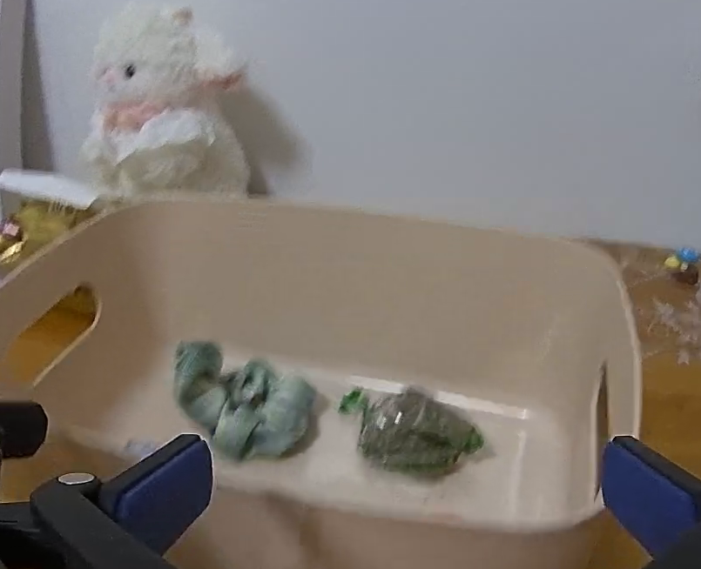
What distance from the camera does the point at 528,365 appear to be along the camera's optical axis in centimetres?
37.4

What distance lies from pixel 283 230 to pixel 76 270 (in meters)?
0.129

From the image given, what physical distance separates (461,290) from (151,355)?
0.215 meters

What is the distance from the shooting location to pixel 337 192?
0.669 meters

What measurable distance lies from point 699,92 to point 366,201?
1.141ft

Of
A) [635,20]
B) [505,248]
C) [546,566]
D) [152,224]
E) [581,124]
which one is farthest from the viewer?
[581,124]

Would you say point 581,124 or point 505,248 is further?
point 581,124

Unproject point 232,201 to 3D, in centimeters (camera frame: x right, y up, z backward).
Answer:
(-7.3, 5.1, -39.2)

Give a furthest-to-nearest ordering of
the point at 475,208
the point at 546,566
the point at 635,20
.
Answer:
the point at 475,208 > the point at 635,20 > the point at 546,566

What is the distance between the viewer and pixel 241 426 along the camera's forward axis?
0.358 m

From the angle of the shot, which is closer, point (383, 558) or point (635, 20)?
point (383, 558)

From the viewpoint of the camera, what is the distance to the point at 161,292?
427mm

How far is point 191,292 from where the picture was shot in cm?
42.9

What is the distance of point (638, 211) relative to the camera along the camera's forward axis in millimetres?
591

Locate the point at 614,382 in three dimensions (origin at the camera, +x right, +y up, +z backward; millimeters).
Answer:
(113, -42, -262)

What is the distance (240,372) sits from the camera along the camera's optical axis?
0.398 metres

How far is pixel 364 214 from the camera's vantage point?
37.2 centimetres

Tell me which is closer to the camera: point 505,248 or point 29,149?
point 505,248

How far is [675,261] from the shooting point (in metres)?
0.535

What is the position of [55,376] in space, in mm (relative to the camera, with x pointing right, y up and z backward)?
(-173, -52, -349)

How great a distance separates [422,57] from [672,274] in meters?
0.307

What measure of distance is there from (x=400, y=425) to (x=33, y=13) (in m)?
0.638

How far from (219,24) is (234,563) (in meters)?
0.538
